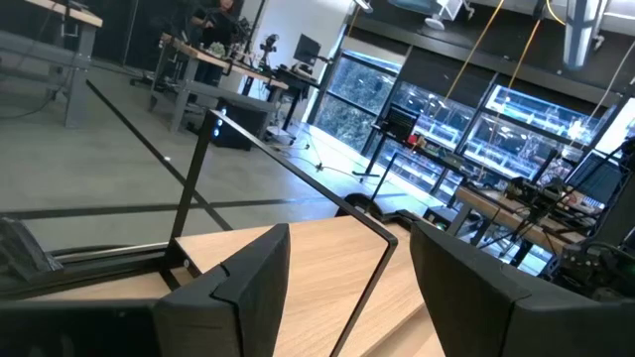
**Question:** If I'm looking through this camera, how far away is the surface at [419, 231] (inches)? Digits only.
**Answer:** 3.9

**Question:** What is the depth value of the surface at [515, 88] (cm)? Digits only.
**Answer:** 369.6

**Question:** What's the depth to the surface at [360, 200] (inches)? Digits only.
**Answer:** 29.2

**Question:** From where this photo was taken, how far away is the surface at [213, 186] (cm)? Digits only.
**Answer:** 243.7

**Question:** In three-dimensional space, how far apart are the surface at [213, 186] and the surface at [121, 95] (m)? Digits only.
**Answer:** 1.869

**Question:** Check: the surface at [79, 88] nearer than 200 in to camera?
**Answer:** Yep

